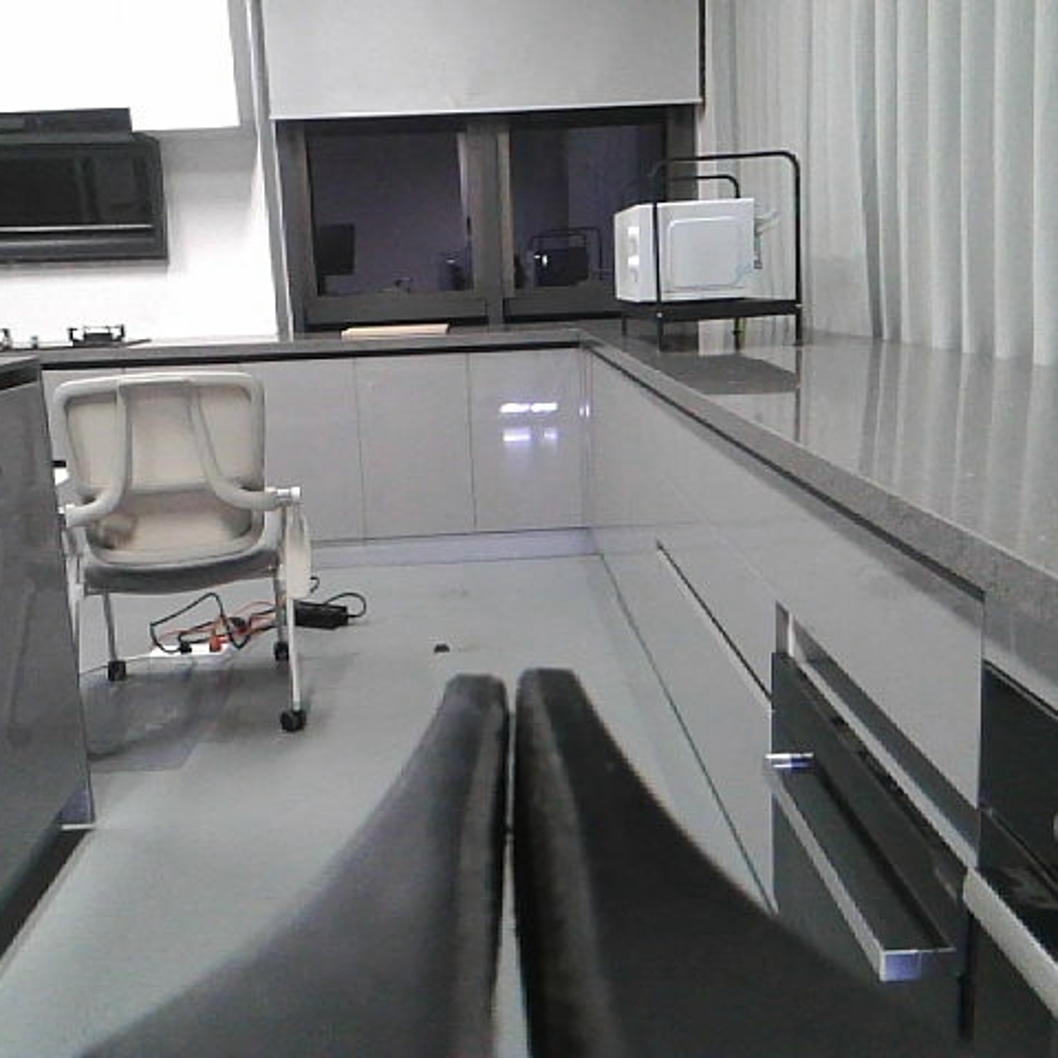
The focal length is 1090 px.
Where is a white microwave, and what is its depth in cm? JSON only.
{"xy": [706, 252], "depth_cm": 265.9}
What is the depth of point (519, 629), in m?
3.204
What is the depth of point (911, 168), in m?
2.431
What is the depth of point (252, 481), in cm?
247.1
